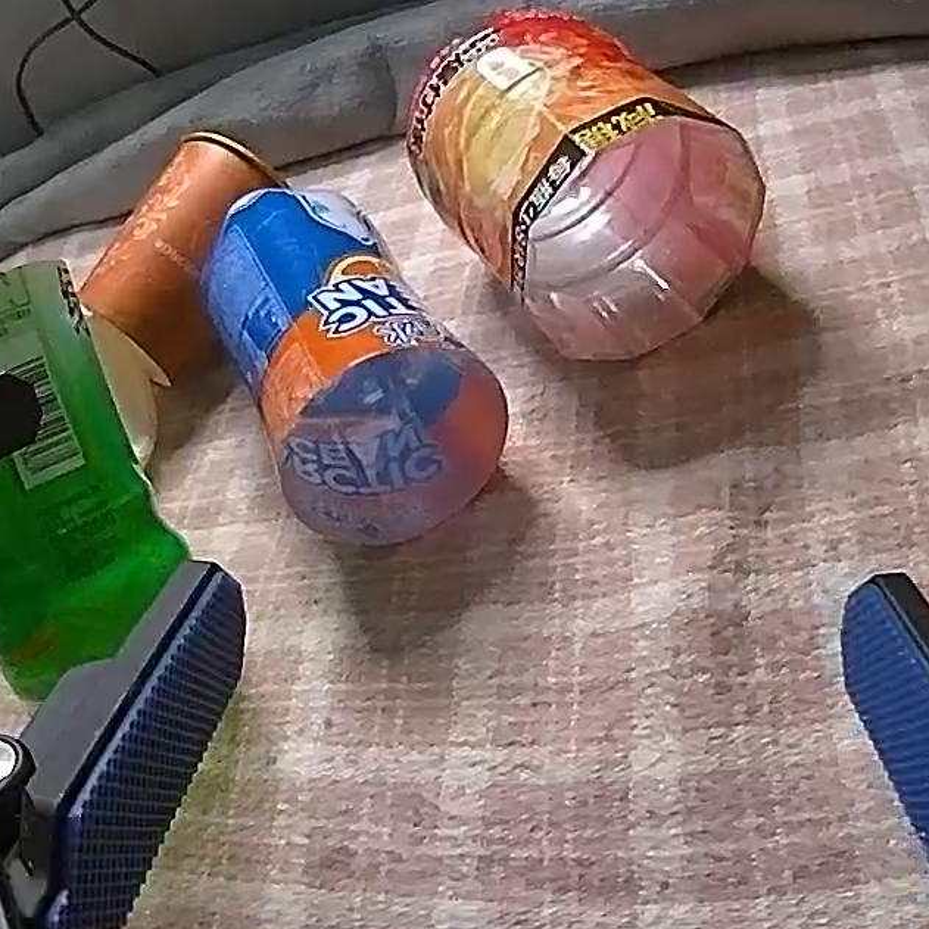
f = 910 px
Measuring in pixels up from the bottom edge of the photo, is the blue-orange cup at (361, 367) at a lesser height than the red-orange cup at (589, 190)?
Yes
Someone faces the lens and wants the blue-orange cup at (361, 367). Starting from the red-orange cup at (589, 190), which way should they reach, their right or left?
Right
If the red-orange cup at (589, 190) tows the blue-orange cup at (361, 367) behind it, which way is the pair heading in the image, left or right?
Right
